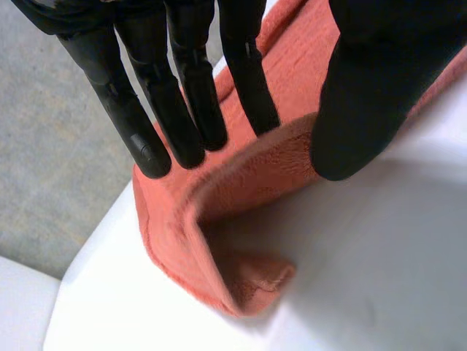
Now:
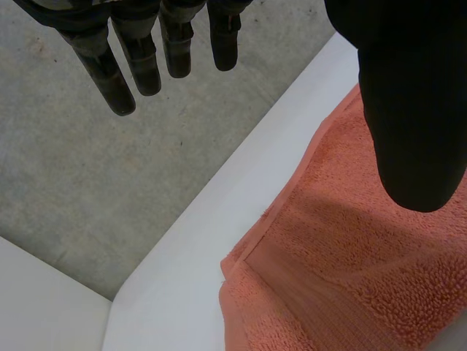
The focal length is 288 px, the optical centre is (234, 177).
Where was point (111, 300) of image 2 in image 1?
[60, 279]
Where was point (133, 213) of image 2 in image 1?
[75, 185]
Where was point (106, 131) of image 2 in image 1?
[33, 96]
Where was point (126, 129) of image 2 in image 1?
[56, 93]
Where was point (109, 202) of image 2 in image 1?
[46, 174]
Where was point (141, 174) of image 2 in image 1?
[79, 142]
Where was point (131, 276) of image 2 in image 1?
[80, 252]
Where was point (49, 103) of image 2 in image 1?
out of view
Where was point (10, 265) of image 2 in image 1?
out of view
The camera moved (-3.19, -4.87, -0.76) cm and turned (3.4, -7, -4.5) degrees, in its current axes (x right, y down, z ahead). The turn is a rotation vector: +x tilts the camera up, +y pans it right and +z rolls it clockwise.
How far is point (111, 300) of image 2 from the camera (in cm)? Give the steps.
Same point in image 1: (60, 279)
Lens distortion: small
Without the rotation = (60, 279) rotated by (-3.4, 7, 4.5) degrees = (94, 279)
Disparity in y = 279 - 300 = -21 px
Pixels from centre = 279 - 177 = 102 px
Depth = (focal length × move down - pixels from centre × move ahead) / disparity = (288 × (-4.87) - 102 × (-0.76)) / (-21) = (-1402.56 - (-77.52)) / (-21) = -1325.04 / (-21) = 63.1 cm
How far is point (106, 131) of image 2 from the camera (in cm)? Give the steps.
Same point in image 1: (33, 96)
Lens distortion: small
Without the rotation = (33, 96) rotated by (-3.4, 7, 4.5) degrees = (89, 106)
Disparity in y = 106 - 131 = -25 px
Pixels from centre = 106 - 177 = -71 px
Depth = (focal length × move down - pixels from centre × move ahead) / disparity = (288 × (-4.87) - (-71) × (-0.76)) / (-25) = (-1402.56 - 53.96) / (-25) = -1456.52 / (-25) = 58.3 cm
